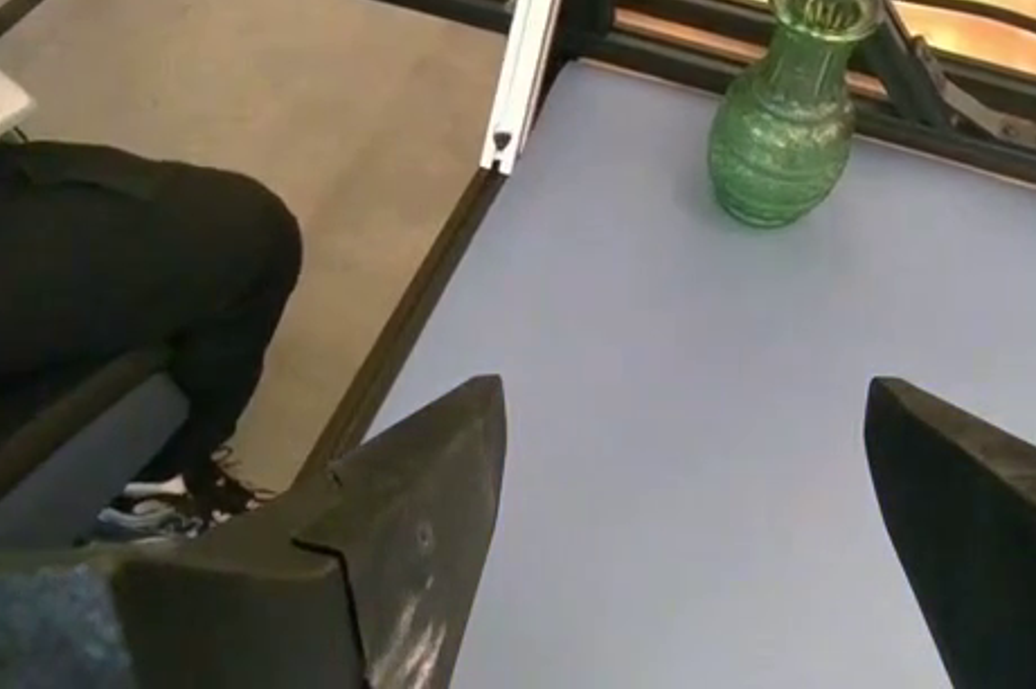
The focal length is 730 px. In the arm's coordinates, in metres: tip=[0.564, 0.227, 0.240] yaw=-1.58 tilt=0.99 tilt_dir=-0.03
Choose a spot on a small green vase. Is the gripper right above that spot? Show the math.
Small green vase: at (780, 138)
Where the gripper would land: (631, 662)
Error right in the image ≈ 0.070 m
Error up in the image ≈ 0.216 m
Image right, in the arm's axes = (cos(yaw), sin(yaw)) = (cos(-1.58), sin(-1.58)) = (-0.009, -1.000)
Image up, in the arm's axes = (-sin(yaw), cos(yaw)) = (1.000, -0.009)
Move = error right · image right + error up · image up = 0.070 · (-0.009, -1.000) + 0.216 · (1.000, -0.009) = (0.215, -0.072) m
Target = tip + move = (0.564, 0.227) + (0.215, -0.072) = (0.779, 0.155) m
Length of the move = √(0.215² + (-0.072)²) = 0.227 m
Lined up (within 0.02 m)? 0.227 ≥ 0.02, so no
